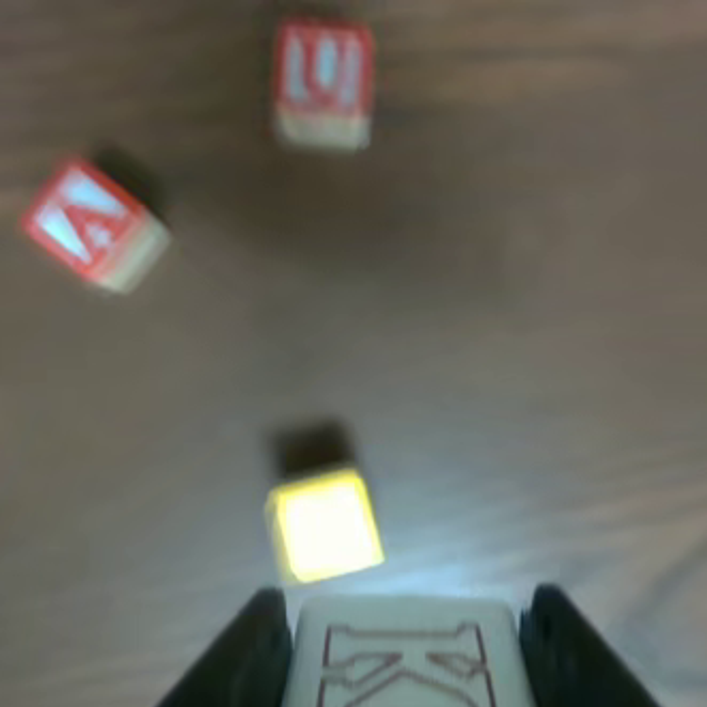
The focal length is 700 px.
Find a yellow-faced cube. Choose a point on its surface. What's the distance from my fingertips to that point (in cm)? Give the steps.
Where the fingertips would meet: at (386, 632), depth ≈ 9.5 cm
Yellow-faced cube: at (325, 530), depth ≈ 23.1 cm
Forward = object depth − fingertip depth = 23.1 − 9.5 = 13.6 cm
Right of the fingertips ≈ -2.2 cm
Down from the fingertips ≈ 1.4 cm
Distance = √(forward² + right² + down²) = √(13.6² + (-2.2)² + 1.4²) = 13.8 cm
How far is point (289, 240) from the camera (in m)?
0.26
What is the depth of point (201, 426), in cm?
25.8
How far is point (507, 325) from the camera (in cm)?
26.4
